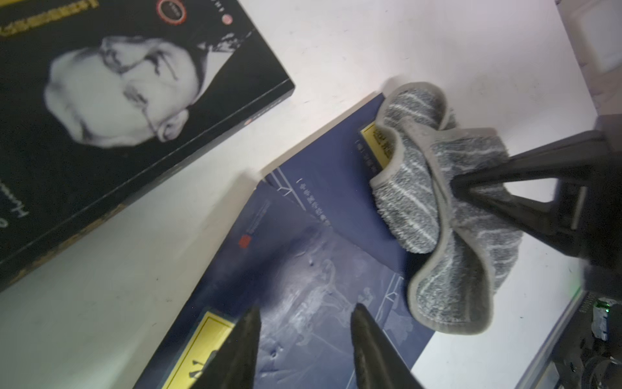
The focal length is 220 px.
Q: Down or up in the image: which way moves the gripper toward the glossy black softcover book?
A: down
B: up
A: B
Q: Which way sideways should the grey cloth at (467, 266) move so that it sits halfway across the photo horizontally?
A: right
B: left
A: B
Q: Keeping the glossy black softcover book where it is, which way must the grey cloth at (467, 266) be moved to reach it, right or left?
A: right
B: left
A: B
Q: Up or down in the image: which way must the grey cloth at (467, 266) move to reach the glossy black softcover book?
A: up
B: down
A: A
